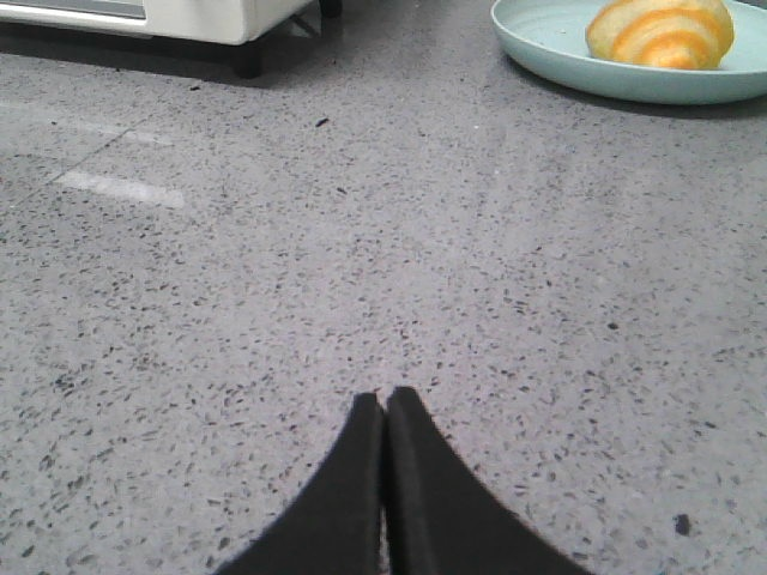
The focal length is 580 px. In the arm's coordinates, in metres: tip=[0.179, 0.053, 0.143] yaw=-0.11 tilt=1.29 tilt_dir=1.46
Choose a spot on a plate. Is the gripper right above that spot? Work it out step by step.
Plate: pixel (623, 78)
Going straight down, the gripper lands at: (392, 534)
Error right in the picture ≈ 0.131 m
Error up in the picture ≈ 0.243 m
Picture right, in the arm's axes = (cos(yaw), sin(yaw)) = (cos(-0.11), sin(-0.11)) = (0.994, -0.110)
Picture up, in the arm's axes = (-sin(yaw), cos(yaw)) = (0.110, 0.994)
Move = error right · picture right + error up · picture up = 0.131 · (0.994, -0.110) + 0.243 · (0.110, 0.994) = (0.157, 0.227) m
New position = tip + move = (0.179, 0.053) + (0.157, 0.227) = (0.336, 0.280) m
Length of the move = √(0.157² + 0.227²) = 0.276 m
Lined up (within 0.02 m)? 0.276 ≥ 0.02, so no
